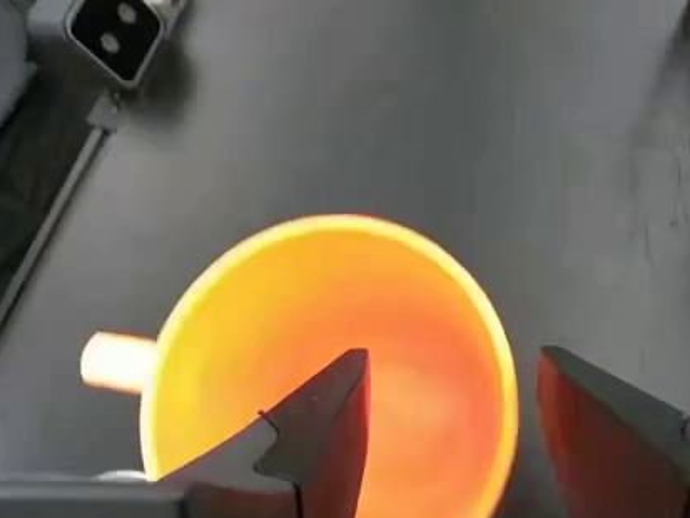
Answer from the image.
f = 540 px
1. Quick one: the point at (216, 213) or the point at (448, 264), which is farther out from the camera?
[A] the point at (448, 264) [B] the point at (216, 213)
[B] the point at (216, 213)
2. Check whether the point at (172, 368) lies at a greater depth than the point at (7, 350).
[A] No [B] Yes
[A] No
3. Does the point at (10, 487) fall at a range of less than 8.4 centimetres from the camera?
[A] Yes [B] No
[A] Yes
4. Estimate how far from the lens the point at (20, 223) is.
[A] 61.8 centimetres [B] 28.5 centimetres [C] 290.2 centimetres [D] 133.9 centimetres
[A] 61.8 centimetres
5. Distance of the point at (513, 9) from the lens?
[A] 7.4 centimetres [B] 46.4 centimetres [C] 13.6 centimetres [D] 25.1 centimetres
[D] 25.1 centimetres
